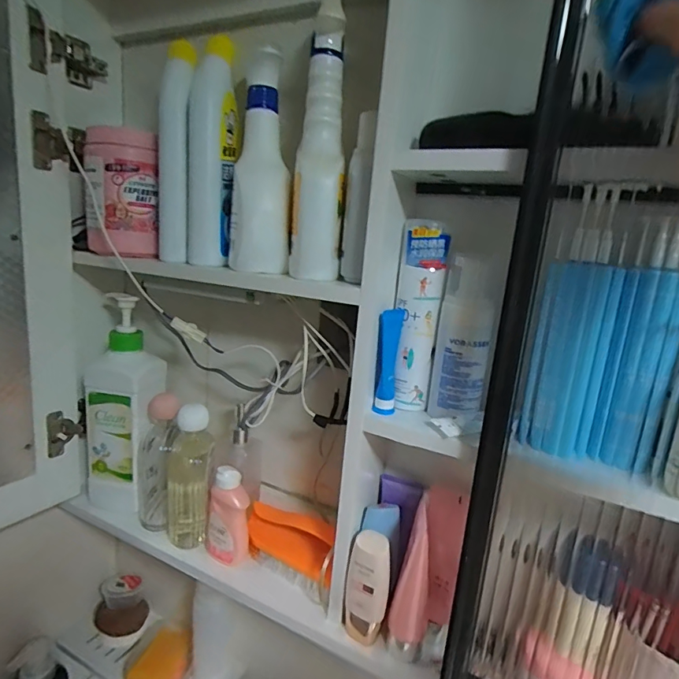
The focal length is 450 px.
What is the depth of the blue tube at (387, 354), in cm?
41.6
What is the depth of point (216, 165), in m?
0.47
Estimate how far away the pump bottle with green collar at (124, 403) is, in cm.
59.8
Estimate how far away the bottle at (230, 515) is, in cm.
53.0
